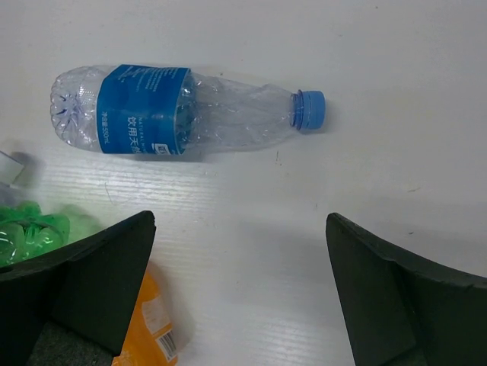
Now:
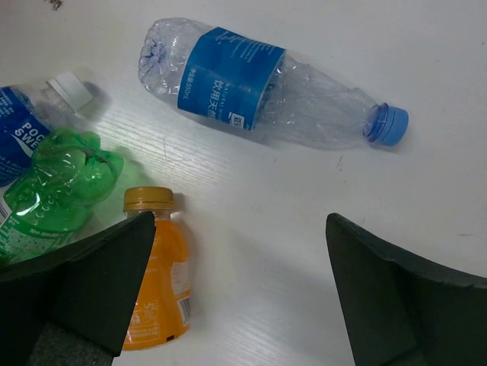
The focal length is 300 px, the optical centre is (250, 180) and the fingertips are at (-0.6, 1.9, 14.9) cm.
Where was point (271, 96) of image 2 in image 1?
[189, 116]
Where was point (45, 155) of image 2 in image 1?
out of view
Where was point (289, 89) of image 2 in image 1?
[201, 105]
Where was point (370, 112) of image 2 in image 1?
[289, 102]
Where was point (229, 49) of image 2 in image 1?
[133, 84]
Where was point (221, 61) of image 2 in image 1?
[128, 98]
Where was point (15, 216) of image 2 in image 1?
out of view
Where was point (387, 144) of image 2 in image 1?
[314, 127]
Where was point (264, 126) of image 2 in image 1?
[192, 146]
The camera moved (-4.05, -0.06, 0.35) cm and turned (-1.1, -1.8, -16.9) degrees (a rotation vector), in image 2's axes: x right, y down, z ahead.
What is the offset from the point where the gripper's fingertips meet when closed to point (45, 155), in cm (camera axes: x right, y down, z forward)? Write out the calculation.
Match in image 1: out of view, so can't triangulate
Depth by eye ≈ 21.6 cm
Right of the camera ≈ -15.0 cm
Down from the camera ≈ -1.9 cm
From the fingertips = (right, down, depth) − fingertips = (-15.0, -1.9, 21.6) − (-0.6, 1.9, 14.9) = (-14.4, -3.8, 6.7) cm
Between the fingers? no
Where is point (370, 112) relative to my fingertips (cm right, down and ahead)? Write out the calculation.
Match in image 1: (289, 102)
Lens distortion: small
With the camera's turn undone = (289, 102) rotated by (1.1, 1.8, 16.9) degrees = (321, 112)
Shift in x = 321 − 370 = -49 px
Pixels from centre = 321 − 250 = 71 px
Depth = (focal length × move right − pixels from centre × move ahead) ÷ shift = (300 × (-4.05) − 71 × 0.35) ÷ (-49) = (-1215 − 24.85) ÷ (-49) = -1239.85 ÷ (-49) = 25.3 cm
Right of the camera = (x − centre x) × depth ÷ focal length = (370 − 250) × 25.3 ÷ 300 = 10.1 cm
Down from the camera = (y − centre y) × depth ÷ focal length = (112 − 180) × 25.3 ÷ 300 = -5.7 cm
From the fingertips = (right, down, depth) − fingertips = (10.1, -5.7, 25.3) − (-0.6, 1.9, 14.9) = (10.7, -7.6, 10.4) cm
Between the fingers? no
